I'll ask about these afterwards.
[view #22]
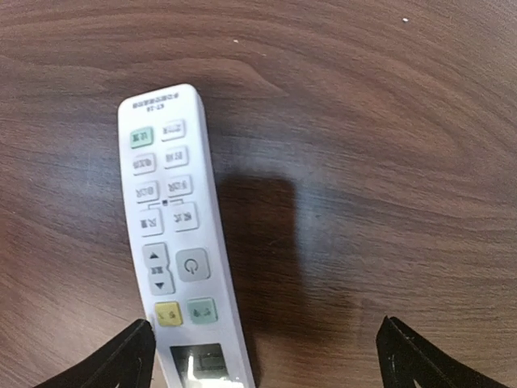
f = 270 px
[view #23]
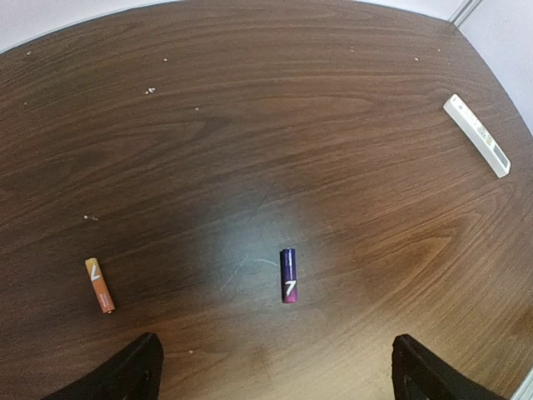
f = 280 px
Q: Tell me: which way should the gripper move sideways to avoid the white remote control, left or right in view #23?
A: left
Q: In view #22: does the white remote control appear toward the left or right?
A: left
